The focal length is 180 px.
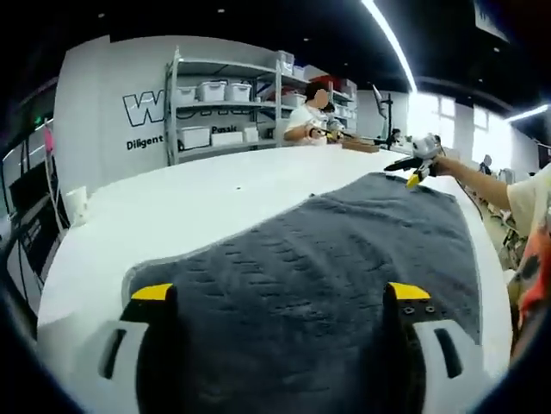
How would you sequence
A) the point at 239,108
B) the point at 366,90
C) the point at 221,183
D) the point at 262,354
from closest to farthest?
1. the point at 262,354
2. the point at 221,183
3. the point at 239,108
4. the point at 366,90

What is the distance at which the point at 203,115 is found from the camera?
2.26 meters

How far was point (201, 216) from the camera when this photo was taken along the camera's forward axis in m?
0.30

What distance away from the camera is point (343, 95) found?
11.711ft

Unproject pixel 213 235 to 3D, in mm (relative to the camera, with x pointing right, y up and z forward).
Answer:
(-92, -40, 246)

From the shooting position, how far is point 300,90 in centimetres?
315.5

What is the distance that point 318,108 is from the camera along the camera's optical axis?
60.93 inches

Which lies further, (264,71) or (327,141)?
(264,71)

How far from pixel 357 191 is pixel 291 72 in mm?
2991

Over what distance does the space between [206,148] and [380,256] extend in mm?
2223

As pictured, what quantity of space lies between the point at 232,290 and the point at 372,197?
33.6cm

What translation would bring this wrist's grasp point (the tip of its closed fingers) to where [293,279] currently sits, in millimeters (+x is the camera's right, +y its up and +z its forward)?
(16, -18, 41)

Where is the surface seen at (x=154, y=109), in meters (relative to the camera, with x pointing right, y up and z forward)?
(-1.638, 1.287, 1.724)

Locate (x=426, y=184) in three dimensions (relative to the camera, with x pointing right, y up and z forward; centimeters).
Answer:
(55.7, 8.6, 51.6)

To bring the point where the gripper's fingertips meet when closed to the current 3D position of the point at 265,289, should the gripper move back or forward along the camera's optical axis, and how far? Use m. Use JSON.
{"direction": "forward", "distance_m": 0.028}

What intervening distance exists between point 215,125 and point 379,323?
2.90 m

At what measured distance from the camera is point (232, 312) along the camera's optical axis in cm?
12.7

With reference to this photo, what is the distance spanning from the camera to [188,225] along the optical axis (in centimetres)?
26.7

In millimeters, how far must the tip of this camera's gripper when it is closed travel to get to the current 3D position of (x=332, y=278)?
72

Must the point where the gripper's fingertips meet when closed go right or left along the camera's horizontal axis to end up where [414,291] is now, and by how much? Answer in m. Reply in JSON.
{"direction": "right", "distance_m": 0.087}

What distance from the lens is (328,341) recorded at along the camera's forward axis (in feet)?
0.34

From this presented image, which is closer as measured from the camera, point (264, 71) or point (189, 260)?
point (189, 260)

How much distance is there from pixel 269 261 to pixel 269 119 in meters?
3.34

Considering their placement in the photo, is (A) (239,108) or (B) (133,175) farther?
(A) (239,108)

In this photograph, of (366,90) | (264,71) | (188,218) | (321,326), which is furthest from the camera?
(366,90)

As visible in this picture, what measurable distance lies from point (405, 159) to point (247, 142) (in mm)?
2253

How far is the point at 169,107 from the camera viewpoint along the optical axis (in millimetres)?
1760
